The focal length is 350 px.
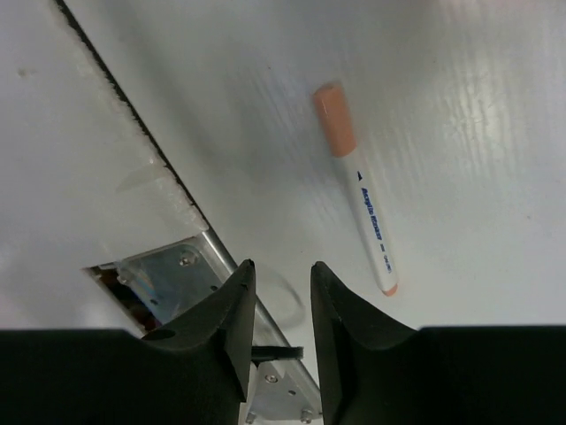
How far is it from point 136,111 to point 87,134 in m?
0.03

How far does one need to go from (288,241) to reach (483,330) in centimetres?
17.7

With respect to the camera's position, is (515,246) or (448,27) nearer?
(448,27)

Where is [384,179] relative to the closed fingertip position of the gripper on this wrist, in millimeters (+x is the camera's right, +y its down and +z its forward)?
(50, -40, 25)

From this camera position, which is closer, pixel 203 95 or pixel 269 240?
pixel 203 95

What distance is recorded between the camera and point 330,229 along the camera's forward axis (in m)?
0.20

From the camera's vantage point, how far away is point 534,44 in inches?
5.09

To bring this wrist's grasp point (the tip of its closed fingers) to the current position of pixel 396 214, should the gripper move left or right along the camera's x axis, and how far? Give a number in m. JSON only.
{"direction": "right", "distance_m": 0.059}

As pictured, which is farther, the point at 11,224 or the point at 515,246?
the point at 11,224

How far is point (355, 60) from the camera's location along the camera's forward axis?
0.483 feet

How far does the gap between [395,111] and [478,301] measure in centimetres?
12.4

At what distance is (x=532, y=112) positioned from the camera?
0.14m

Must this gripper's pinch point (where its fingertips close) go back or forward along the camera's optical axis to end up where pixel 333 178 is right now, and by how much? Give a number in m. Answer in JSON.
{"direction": "forward", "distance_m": 0.031}

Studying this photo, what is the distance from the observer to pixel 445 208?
174 mm

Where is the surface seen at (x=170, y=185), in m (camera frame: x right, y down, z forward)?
(-0.070, -0.018, 0.204)

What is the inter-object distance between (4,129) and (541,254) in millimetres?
313

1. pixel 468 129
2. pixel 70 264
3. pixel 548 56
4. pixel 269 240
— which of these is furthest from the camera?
pixel 70 264

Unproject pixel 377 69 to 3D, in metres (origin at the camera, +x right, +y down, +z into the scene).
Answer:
(0.037, -0.063, 0.147)

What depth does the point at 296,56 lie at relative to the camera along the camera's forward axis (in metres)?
0.15

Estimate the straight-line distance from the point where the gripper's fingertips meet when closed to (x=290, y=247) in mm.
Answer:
64

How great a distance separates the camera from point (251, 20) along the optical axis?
0.15 m

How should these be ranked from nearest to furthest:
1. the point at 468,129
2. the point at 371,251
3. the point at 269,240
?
the point at 468,129 < the point at 371,251 < the point at 269,240

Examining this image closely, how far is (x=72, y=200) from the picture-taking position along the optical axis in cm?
23.1

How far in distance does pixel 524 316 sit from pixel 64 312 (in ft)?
1.19

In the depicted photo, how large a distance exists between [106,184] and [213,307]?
0.525ft

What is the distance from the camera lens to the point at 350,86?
0.503 feet

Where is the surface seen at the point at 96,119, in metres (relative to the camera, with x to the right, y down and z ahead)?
(-0.107, -0.054, 0.191)
